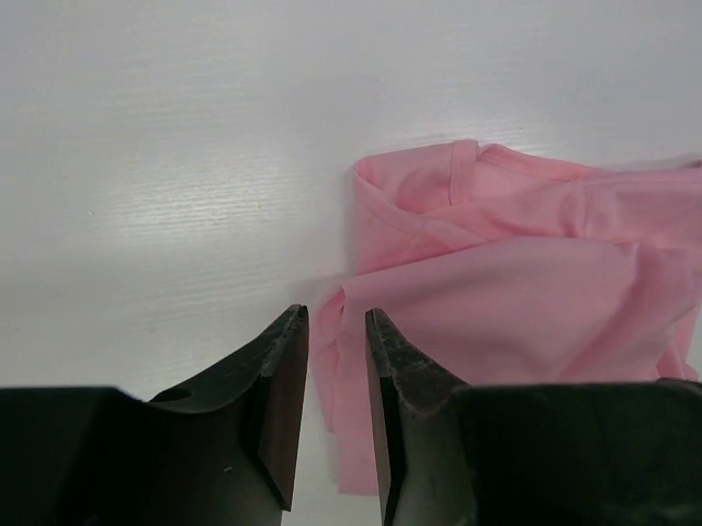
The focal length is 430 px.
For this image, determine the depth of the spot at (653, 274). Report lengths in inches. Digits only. 10.7
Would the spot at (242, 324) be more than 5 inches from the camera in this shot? Yes
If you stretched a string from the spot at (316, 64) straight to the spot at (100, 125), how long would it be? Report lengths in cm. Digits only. 13.3
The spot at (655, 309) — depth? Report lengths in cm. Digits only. 25.9
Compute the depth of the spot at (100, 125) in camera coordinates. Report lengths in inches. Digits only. 9.8
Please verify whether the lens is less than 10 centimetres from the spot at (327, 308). No
